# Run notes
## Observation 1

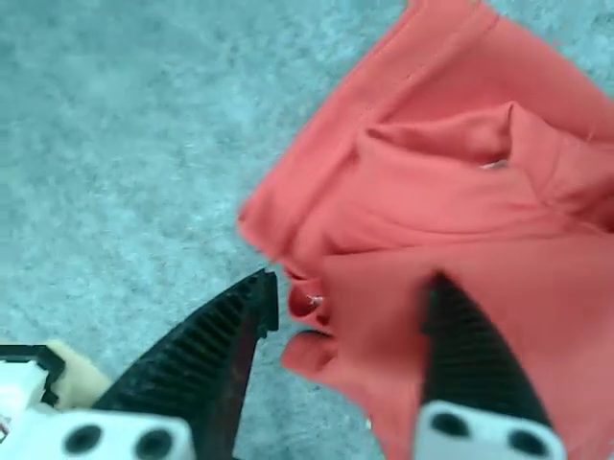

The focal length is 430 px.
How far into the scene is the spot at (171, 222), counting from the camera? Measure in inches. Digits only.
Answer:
6.5
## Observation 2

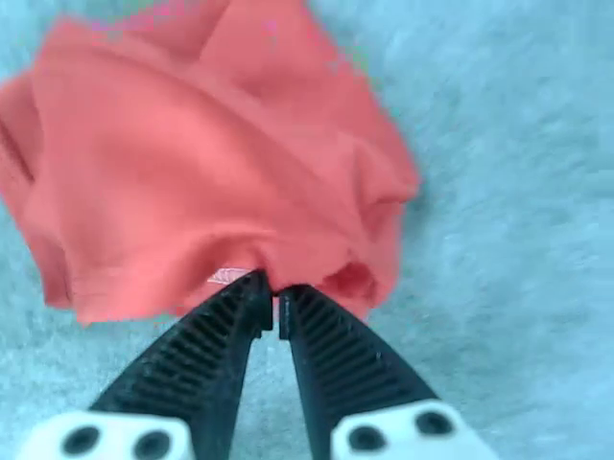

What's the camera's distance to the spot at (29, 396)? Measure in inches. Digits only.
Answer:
9.6
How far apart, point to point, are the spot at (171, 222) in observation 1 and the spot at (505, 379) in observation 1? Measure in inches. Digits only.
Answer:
4.9
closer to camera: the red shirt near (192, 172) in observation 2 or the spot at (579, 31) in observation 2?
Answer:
red shirt near (192, 172) in observation 2
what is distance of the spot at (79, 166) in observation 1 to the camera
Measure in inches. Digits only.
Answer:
6.1
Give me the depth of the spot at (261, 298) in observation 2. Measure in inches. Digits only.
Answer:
4.9
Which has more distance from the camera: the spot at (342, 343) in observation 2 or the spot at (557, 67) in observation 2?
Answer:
spot at (557, 67) in observation 2
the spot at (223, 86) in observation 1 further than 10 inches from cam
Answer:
no
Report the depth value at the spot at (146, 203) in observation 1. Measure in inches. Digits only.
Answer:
6.4
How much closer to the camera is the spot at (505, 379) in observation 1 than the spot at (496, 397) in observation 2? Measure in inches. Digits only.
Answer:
6.6
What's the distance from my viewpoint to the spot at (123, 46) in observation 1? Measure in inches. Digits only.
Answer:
5.3
